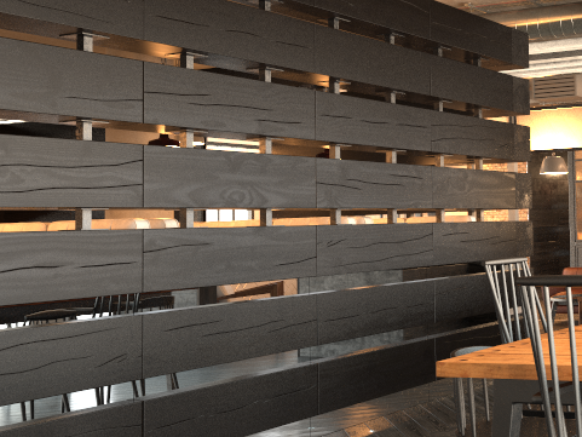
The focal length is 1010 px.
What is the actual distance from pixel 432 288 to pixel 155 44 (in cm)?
266

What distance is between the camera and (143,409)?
16.5 feet

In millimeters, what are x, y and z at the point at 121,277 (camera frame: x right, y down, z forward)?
(-699, 254, 4940)

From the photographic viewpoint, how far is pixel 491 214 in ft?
61.6

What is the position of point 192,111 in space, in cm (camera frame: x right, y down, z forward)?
(-45, -52, 527)

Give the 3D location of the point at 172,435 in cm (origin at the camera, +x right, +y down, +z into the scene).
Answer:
(-50, 100, 515)

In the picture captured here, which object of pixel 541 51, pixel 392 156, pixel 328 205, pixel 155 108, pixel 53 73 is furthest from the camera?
pixel 541 51

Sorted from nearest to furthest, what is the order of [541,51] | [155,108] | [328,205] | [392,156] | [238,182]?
[155,108] < [238,182] < [328,205] < [392,156] < [541,51]

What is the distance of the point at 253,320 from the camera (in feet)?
18.3

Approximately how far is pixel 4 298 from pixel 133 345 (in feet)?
2.21

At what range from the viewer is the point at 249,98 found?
5570mm

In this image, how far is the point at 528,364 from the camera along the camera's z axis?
8.66 ft

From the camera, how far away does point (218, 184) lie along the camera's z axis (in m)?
5.39

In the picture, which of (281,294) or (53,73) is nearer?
(53,73)

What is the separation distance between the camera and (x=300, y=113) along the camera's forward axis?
588 cm

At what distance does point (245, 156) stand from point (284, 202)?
0.39 metres

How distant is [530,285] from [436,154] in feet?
15.5

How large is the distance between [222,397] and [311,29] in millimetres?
2079

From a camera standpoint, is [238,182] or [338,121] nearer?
[238,182]

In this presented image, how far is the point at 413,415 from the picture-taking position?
21.1 ft

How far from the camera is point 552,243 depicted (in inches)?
748

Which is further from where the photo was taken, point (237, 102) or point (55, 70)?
point (237, 102)

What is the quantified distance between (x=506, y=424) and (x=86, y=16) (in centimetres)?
280
